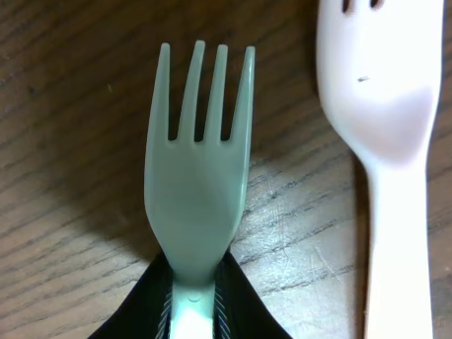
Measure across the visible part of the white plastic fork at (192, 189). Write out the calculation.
True size ≈ 2.6 cm
Edge pixels: (144, 186), (244, 194)
Size in pixels = √((244 − 144)² + (194 − 186)²) = 100 px
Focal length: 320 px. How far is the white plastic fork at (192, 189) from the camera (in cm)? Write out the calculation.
Depth = focal length × true size / size in pixels = 320 × 2.6 / 100 = 8.3 cm
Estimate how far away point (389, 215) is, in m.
0.084
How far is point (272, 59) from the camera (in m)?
0.072
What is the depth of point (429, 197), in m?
0.084
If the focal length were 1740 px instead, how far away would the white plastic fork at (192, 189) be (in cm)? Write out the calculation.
Depth = focal length × true size / size in pixels = 1740 × 2.6 / 100 = 45.2 cm
